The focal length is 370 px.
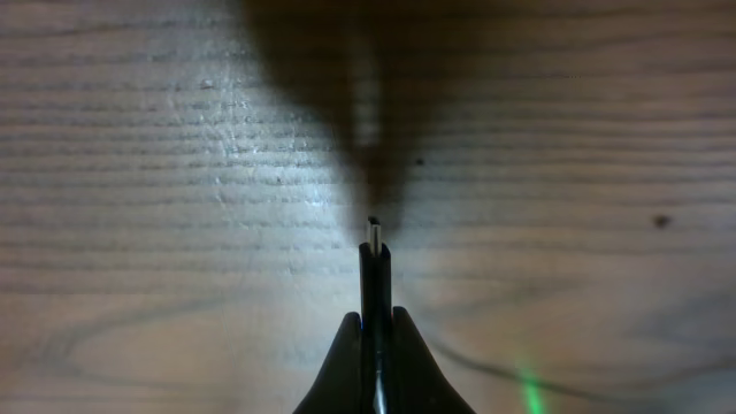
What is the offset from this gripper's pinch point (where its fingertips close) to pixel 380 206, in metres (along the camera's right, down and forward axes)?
(0.004, -0.034, 0.002)

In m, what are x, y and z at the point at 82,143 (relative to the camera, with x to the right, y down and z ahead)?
(-0.062, -0.014, 0.081)

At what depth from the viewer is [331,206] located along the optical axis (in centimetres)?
9.6

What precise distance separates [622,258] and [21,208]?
0.169 metres

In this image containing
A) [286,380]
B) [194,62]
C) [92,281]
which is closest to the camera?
[194,62]

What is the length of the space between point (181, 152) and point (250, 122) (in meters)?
0.018

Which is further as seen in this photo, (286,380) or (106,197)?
(286,380)

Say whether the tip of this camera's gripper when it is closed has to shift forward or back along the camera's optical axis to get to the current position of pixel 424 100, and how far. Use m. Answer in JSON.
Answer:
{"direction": "back", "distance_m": 0.017}

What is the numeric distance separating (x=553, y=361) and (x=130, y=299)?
167 mm

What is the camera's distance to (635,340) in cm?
15.1

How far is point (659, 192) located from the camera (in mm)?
97

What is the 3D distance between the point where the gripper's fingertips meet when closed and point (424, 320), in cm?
4.6

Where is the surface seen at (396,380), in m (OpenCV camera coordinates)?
(0.005, 0.030, 0.064)

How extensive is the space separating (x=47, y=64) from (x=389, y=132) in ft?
0.221

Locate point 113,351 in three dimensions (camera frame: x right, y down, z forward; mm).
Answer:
(-96, 56, 141)

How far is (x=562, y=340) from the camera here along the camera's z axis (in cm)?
14.9

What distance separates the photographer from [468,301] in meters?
0.128

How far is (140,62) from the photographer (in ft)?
0.231

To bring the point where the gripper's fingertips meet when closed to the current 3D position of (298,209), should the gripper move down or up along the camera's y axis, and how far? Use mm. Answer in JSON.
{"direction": "up", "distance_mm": 34}

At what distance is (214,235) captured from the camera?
10.2 cm

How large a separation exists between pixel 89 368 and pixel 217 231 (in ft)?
0.341

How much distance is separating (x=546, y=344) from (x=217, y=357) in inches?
5.20

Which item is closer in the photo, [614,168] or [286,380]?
[614,168]

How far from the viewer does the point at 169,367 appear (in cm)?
15.1

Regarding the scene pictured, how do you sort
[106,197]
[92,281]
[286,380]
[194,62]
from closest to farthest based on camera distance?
[194,62], [106,197], [92,281], [286,380]

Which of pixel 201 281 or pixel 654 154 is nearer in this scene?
pixel 654 154

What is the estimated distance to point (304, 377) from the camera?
0.161 metres
